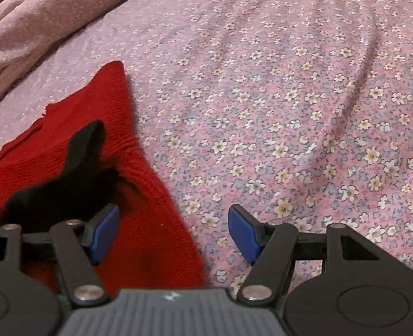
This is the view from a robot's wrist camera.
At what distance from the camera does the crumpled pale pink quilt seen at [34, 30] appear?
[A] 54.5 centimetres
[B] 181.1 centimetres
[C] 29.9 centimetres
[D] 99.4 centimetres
[A]

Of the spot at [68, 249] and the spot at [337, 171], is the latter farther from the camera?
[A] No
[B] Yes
[B]

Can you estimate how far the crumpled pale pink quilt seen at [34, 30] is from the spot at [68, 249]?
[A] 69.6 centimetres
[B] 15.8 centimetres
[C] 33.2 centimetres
[A]

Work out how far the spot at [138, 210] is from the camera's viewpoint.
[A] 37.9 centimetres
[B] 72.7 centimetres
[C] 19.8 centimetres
[C]

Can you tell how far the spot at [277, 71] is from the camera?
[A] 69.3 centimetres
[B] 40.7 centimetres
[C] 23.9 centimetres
[C]

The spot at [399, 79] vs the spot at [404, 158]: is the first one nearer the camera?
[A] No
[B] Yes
[A]

